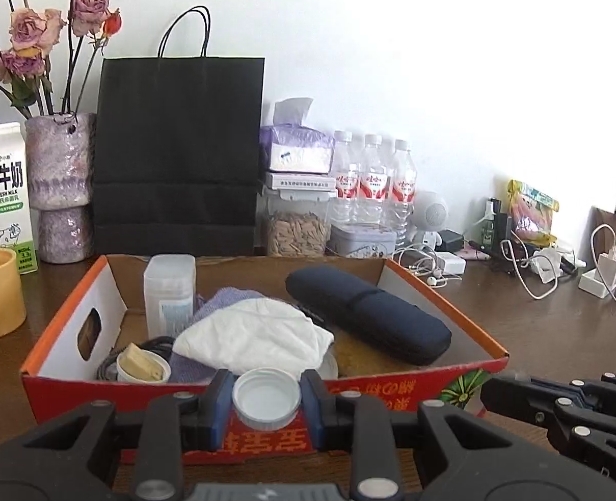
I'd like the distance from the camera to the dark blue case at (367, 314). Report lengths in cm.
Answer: 27
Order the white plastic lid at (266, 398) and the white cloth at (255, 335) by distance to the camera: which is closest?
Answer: white plastic lid
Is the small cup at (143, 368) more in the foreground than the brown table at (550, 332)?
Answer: Yes.
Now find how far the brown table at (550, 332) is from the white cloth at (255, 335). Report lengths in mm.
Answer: 453
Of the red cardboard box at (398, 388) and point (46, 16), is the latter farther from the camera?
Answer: Yes.
